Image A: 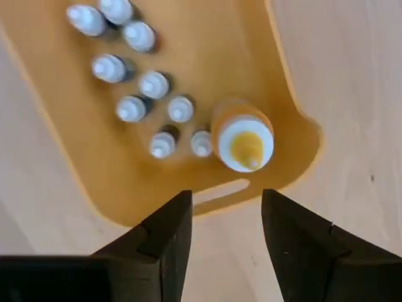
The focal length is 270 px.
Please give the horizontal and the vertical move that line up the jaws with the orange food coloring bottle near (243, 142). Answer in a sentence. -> Relative to where the gripper currently aims, the orange food coloring bottle near (243, 142) lies 0.9 centimetres right and 1.4 centimetres up.
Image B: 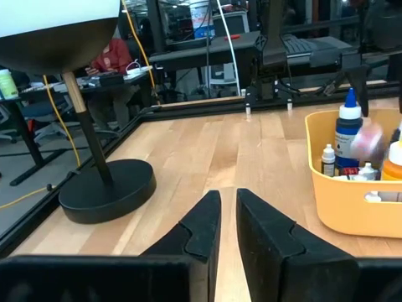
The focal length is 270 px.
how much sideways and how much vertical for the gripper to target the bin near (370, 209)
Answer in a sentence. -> For a straight-on approach to the bin near (370, 209), shift the end effector 15.3 centimetres right and 8.7 centimetres down.
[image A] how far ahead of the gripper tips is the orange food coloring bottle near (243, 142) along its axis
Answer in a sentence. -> The gripper's remaining advance to be level with the orange food coloring bottle near (243, 142) is 3.3 centimetres.
